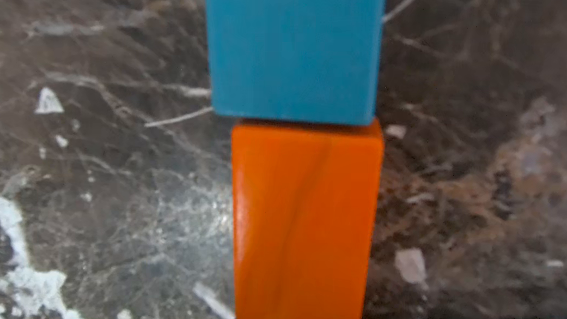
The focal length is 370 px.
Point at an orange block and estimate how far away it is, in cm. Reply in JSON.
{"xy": [307, 173], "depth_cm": 7.0}
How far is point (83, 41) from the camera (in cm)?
8.2
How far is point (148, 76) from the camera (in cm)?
8.3
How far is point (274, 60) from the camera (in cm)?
6.3
